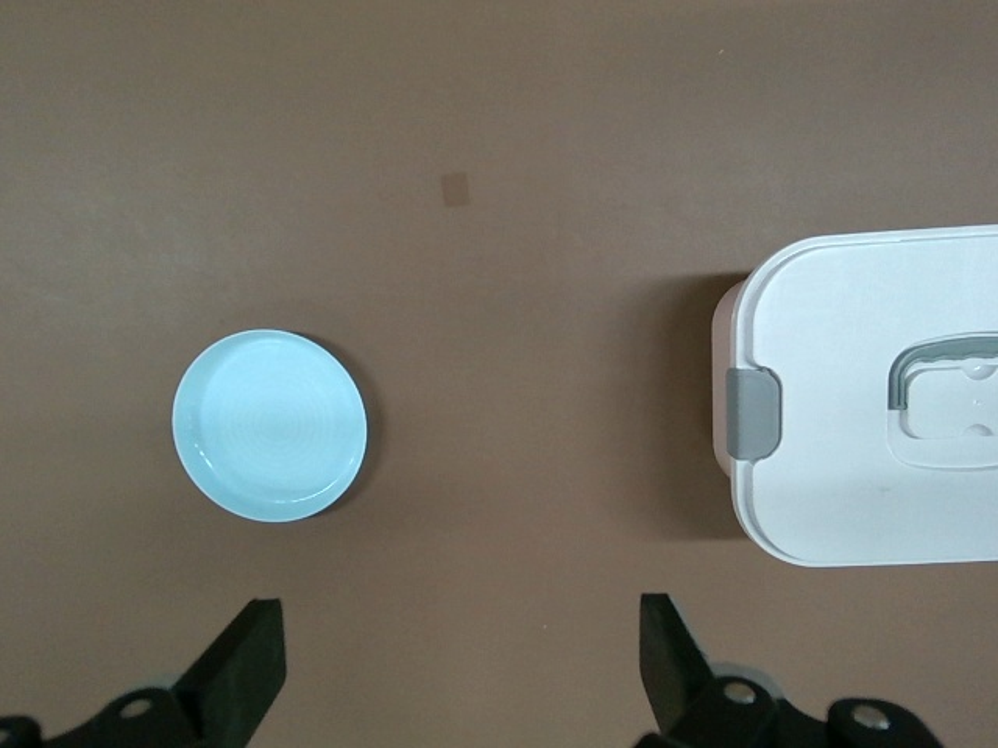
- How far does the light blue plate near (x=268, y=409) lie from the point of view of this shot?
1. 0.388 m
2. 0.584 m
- 2
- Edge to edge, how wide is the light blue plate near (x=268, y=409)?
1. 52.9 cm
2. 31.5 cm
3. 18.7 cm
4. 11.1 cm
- 3
